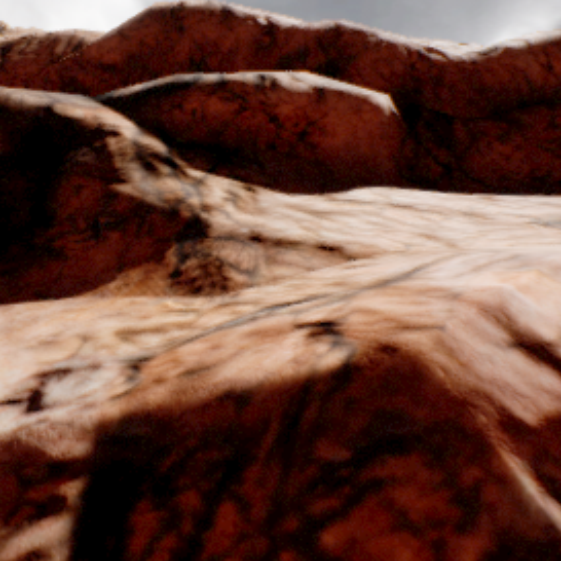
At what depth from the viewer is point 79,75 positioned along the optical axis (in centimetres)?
1973

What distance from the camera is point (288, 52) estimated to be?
18.7 meters

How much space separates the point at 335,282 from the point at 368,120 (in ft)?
27.6

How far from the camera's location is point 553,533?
4.16 m

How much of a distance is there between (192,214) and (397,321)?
6.20 m

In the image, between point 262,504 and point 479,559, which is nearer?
point 479,559

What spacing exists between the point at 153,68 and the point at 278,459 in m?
16.2

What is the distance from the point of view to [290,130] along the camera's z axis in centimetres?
1536

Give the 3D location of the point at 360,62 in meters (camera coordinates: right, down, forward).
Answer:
(2.19, -6.18, 18.46)

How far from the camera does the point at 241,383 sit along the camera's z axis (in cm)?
551

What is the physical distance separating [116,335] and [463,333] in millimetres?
4529

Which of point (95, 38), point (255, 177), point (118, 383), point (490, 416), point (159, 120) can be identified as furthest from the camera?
point (95, 38)

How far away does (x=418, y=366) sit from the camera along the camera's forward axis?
5006mm

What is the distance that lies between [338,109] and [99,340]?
31.3 feet

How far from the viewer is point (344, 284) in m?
8.03

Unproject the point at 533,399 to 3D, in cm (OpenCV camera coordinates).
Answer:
(167, 77, 496)

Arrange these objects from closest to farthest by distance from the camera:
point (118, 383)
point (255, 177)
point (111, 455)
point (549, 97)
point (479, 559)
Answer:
1. point (479, 559)
2. point (111, 455)
3. point (118, 383)
4. point (255, 177)
5. point (549, 97)

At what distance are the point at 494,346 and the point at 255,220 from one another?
6586mm

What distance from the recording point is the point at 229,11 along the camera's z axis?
1899 cm

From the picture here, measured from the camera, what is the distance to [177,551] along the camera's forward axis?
15.7ft

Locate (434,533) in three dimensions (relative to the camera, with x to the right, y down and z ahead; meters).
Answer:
(0.87, 1.46, 4.30)

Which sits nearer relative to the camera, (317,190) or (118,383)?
(118,383)
